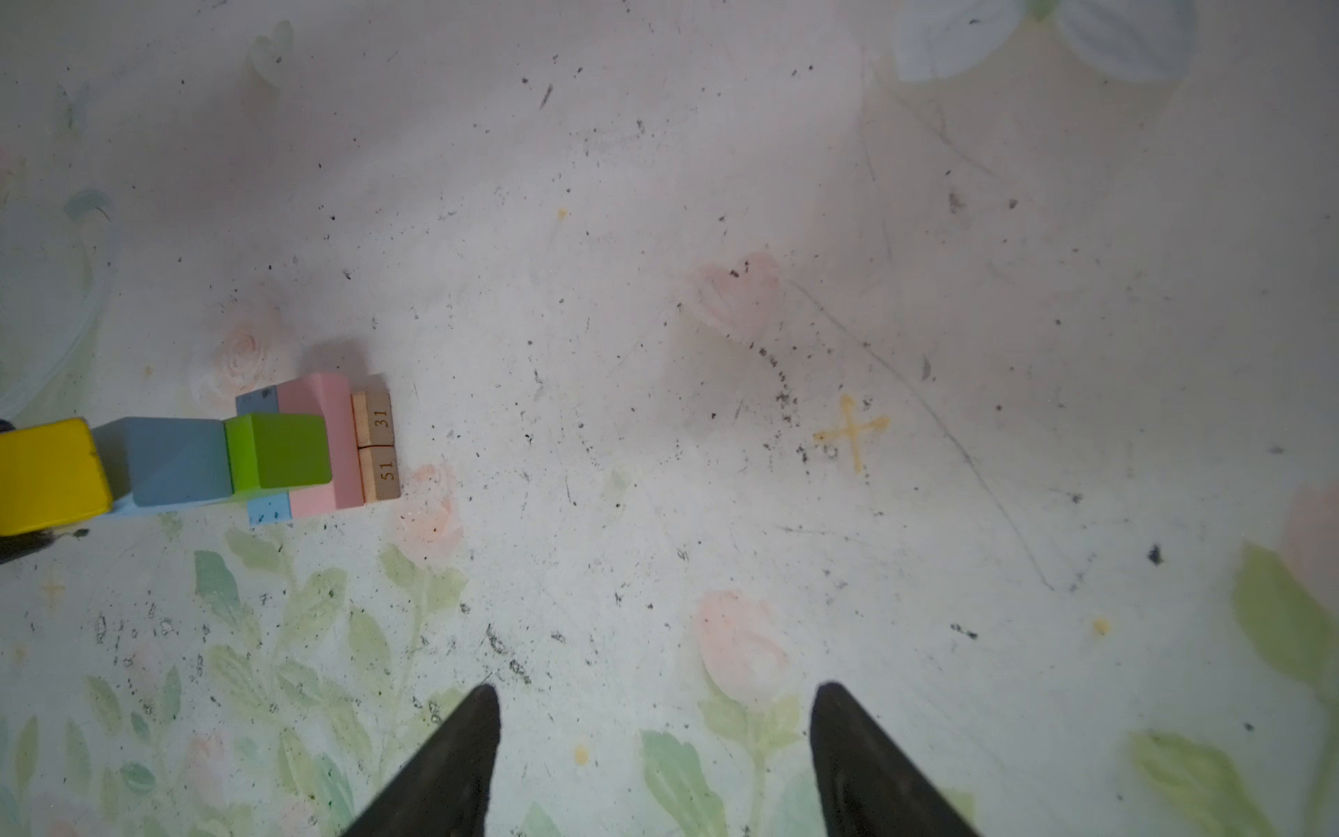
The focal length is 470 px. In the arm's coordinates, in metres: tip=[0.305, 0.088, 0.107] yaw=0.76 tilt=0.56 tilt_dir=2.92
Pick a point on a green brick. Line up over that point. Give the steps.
Green brick: pixel (276, 443)
Where the gripper would land: (732, 575)
Offset right in the picture ≈ -0.177 m
Offset up in the picture ≈ 0.051 m
Picture right, in the arm's axes = (cos(yaw), sin(yaw)) = (cos(0.76), sin(0.76)) = (0.725, 0.689)
Picture up, in the arm's axes = (-sin(yaw), cos(yaw)) = (-0.689, 0.725)
Move = offset right × picture right + offset up × picture up = -0.177 × (0.725, 0.689) + 0.051 × (-0.689, 0.725) = (-0.163, -0.085) m
New position = tip + move = (0.305, 0.088) + (-0.163, -0.085) = (0.142, 0.003) m
Distance to move = √((-0.163)² + (-0.085)²) = 0.184 m
Lined up before moving (within 0.02 m)? 0.184 ≥ 0.02, so no
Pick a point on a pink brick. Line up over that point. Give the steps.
Pink brick: pixel (318, 393)
Where the gripper would land: (732, 575)
Offset right in the picture ≈ -0.182 m
Offset up in the picture ≈ 0.071 m
Picture right, in the arm's axes = (cos(yaw), sin(yaw)) = (cos(0.76), sin(0.76)) = (0.725, 0.689)
Picture up, in the arm's axes = (-sin(yaw), cos(yaw)) = (-0.689, 0.725)
Move = offset right × picture right + offset up × picture up = -0.182 × (0.725, 0.689) + 0.071 × (-0.689, 0.725) = (-0.181, -0.074) m
New position = tip + move = (0.305, 0.088) + (-0.181, -0.074) = (0.124, 0.014) m
Distance to move = √((-0.181)² + (-0.074)²) = 0.196 m
Lined up before moving (within 0.02 m)? 0.196 ≥ 0.02, so no
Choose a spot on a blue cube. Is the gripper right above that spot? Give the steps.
Blue cube: pixel (164, 457)
Where the gripper would land: (732, 575)
Offset right in the picture ≈ -0.191 m
Offset up in the picture ≈ 0.046 m
Picture right, in the arm's axes = (cos(yaw), sin(yaw)) = (cos(0.76), sin(0.76)) = (0.725, 0.689)
Picture up, in the arm's axes = (-sin(yaw), cos(yaw)) = (-0.689, 0.725)
Move = offset right × picture right + offset up × picture up = -0.191 × (0.725, 0.689) + 0.046 × (-0.689, 0.725) = (-0.170, -0.098) m
New position = tip + move = (0.305, 0.088) + (-0.170, -0.098) = (0.135, -0.010) m
Distance to move = √((-0.170)² + (-0.098)²) = 0.196 m
Lined up (within 0.02 m)? 0.196 ≥ 0.02, so no
